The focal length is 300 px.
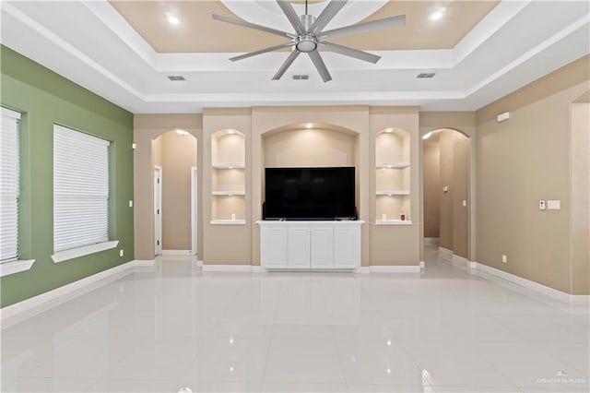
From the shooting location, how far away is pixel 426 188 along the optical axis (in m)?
9.05

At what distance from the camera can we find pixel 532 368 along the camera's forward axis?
7.60ft

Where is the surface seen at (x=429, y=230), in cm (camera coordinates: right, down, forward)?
(398, 100, 893)

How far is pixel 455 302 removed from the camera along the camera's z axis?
3.85 meters

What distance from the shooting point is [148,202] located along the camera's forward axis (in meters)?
6.05

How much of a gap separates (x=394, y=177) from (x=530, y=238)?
2381 mm

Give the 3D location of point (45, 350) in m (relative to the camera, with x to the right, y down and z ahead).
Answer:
(-2.15, 1.32, 2.59)

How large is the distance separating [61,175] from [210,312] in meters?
2.95

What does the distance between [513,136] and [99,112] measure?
22.1ft

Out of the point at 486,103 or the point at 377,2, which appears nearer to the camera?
the point at 377,2

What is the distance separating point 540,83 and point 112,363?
236 inches

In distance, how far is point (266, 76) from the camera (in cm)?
474

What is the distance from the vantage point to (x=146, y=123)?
19.8 feet

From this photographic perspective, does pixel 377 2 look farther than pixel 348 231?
No

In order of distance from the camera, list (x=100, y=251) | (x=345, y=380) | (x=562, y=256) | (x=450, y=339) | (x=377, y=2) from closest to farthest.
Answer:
1. (x=345, y=380)
2. (x=450, y=339)
3. (x=377, y=2)
4. (x=562, y=256)
5. (x=100, y=251)

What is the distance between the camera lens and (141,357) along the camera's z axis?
8.14 feet

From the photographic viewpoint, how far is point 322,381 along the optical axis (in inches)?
85.0

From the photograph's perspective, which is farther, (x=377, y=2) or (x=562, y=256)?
(x=562, y=256)

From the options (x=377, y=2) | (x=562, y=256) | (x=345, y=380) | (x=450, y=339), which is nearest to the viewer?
(x=345, y=380)

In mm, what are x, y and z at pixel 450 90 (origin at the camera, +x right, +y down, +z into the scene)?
(2657, -1805, 5148)

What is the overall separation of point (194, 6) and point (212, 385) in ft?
12.2

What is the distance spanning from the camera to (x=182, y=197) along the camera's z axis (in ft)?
23.8

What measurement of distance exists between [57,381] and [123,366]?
414 mm
